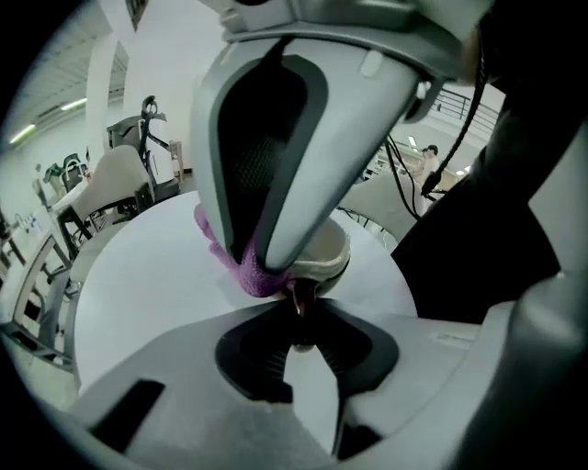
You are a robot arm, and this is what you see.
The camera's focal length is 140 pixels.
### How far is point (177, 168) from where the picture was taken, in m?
1.674m

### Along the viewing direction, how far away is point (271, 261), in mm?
85mm

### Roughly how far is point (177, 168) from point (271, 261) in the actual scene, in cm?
269.0cm

